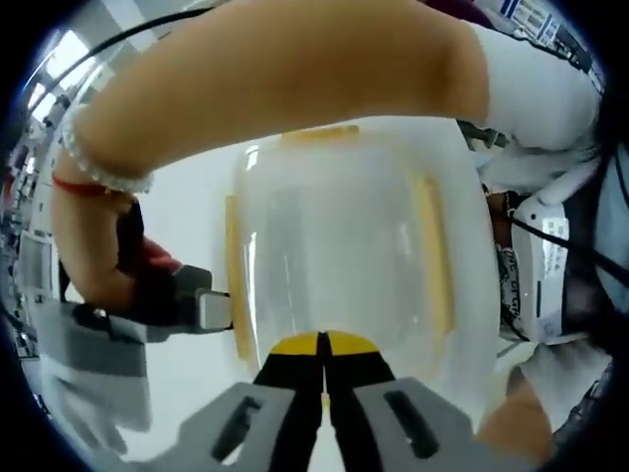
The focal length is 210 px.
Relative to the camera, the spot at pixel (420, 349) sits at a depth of 196 millimeters.
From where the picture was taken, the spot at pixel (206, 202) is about 243 millimeters away.
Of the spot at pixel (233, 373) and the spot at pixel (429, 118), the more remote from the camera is the spot at pixel (429, 118).
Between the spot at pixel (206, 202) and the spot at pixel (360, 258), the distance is 202 millimeters.
